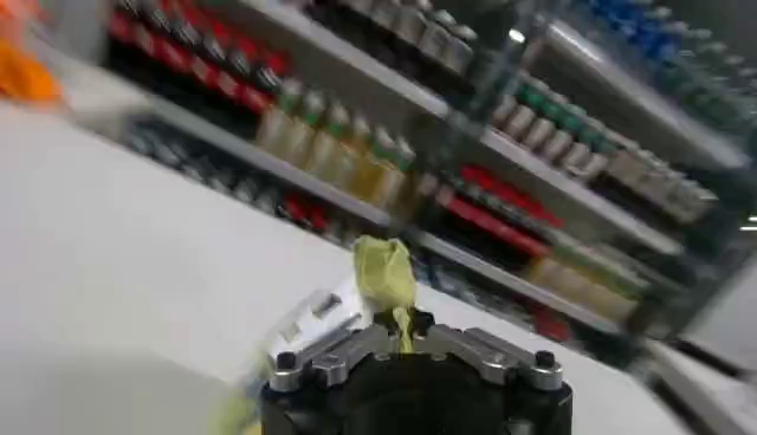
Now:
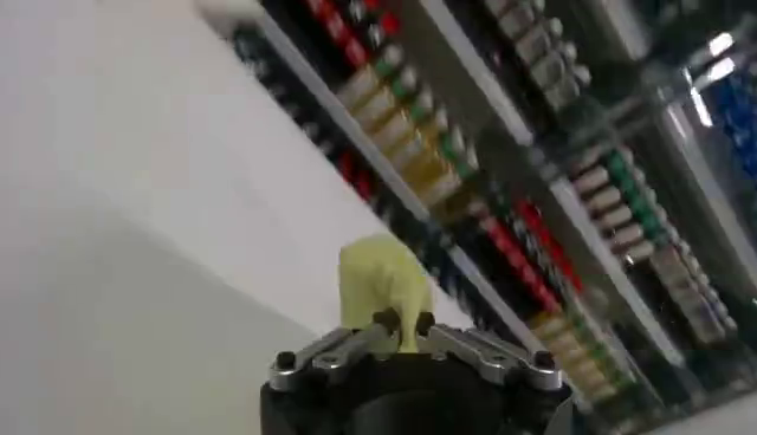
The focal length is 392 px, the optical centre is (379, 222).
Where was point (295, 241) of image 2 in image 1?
[228, 288]
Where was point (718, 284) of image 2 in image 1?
[682, 162]
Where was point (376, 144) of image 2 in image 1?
[314, 175]
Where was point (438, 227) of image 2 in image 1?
[402, 225]
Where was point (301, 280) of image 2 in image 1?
[243, 320]
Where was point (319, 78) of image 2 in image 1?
[236, 137]
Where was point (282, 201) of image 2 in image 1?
[205, 257]
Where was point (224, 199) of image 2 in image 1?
[136, 276]
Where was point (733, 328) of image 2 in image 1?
[710, 198]
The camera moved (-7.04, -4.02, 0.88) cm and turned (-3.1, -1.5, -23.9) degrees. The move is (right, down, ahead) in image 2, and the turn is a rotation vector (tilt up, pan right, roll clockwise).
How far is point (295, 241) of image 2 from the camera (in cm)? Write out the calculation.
In image 1: (228, 288)
Lens distortion: small
With the camera's turn undone = (228, 288) rotated by (3.1, 1.5, 23.9) degrees = (231, 203)
Disparity in x = 231 − 295 = -64 px
Pixels from centre = 231 − 379 = -148 px
Depth = (focal length × move right − pixels from centre × move ahead) ÷ disparity = (392 × (-7.04) − (-148) × 0.88) ÷ (-64) = (-2759.68 − (-130.24)) ÷ (-64) = -2629.44 ÷ (-64) = 41.1 cm
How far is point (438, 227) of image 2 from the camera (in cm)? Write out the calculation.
In image 1: (402, 225)
Lens distortion: small
With the camera's turn undone = (402, 225) rotated by (3.1, 1.5, 23.9) degrees = (413, 216)
Disparity in x = 413 − 438 = -25 px
Pixels from centre = 413 − 379 = 34 px
Depth = (focal length × move right − pixels from centre × move ahead) ÷ disparity = (392 × (-7.04) − 34 × 0.88) ÷ (-25) = (-2759.68 − 29.92) ÷ (-25) = -2789.6 ÷ (-25) = 111.6 cm
